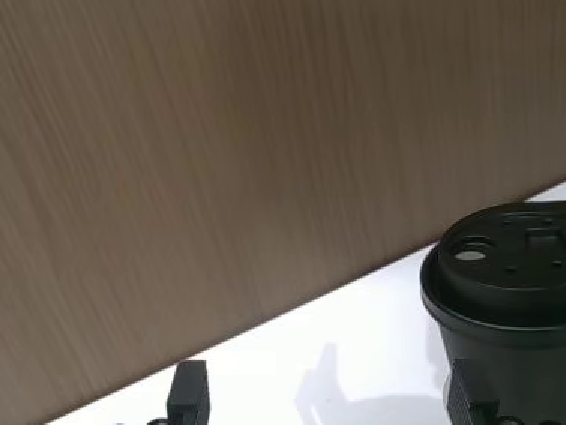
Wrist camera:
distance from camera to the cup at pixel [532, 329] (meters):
0.206
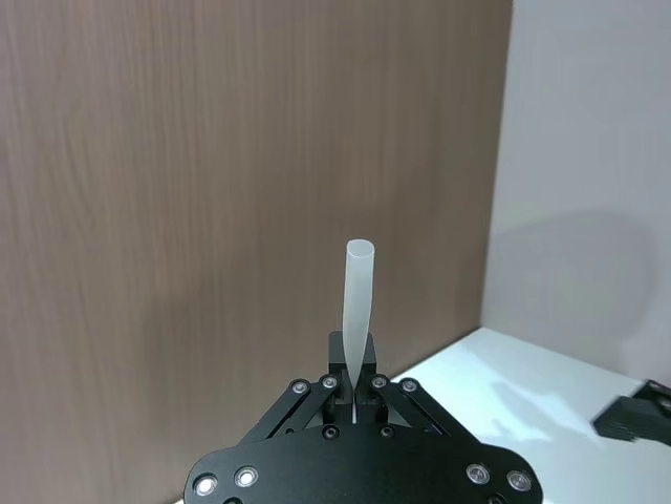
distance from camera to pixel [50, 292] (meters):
0.302
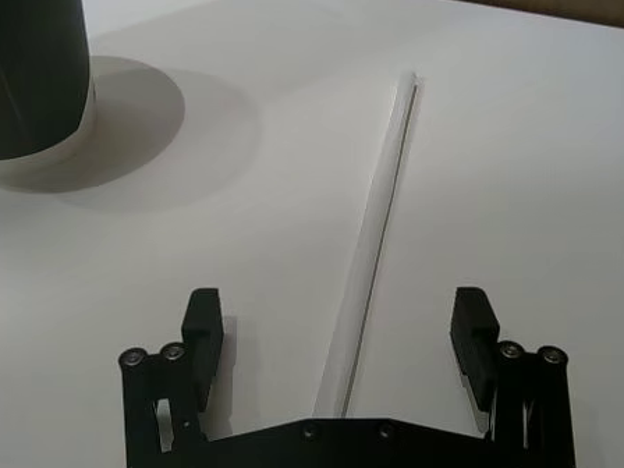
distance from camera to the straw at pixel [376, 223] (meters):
0.220
